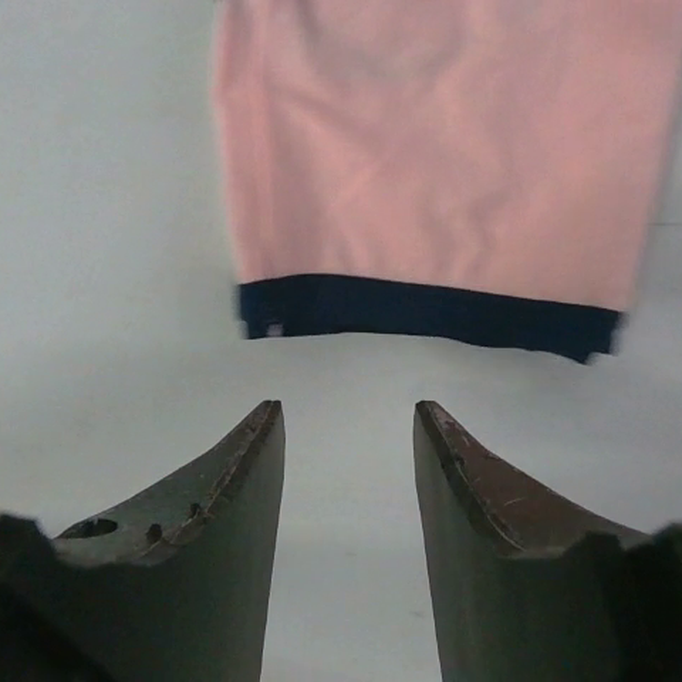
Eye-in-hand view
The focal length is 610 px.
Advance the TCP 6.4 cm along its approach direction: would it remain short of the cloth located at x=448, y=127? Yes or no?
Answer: Yes.
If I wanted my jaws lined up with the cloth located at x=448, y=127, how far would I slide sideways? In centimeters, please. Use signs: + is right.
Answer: 3.4
